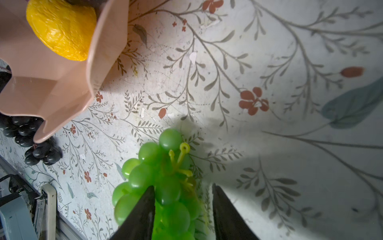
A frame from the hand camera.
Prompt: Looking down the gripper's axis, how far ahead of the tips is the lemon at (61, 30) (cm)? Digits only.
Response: 7.7

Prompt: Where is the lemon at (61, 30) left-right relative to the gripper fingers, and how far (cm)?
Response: left 10.6

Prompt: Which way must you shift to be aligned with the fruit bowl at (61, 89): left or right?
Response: left

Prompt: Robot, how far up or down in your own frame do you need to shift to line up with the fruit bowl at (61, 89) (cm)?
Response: up 4.4

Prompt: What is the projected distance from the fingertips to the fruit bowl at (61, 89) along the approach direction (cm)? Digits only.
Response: 9.3

